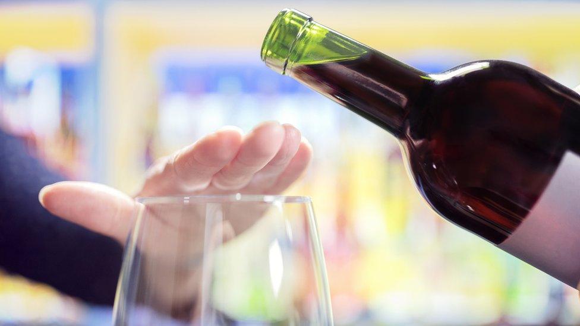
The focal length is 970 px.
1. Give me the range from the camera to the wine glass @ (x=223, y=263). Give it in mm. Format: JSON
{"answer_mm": 361}
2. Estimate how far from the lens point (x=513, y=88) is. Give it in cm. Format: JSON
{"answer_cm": 44.5}
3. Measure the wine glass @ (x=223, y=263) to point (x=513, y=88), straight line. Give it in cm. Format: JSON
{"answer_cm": 16.8}
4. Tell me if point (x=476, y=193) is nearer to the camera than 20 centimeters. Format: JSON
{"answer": false}
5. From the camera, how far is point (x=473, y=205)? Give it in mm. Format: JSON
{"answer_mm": 458}
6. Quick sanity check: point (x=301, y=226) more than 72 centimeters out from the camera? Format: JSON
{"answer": false}
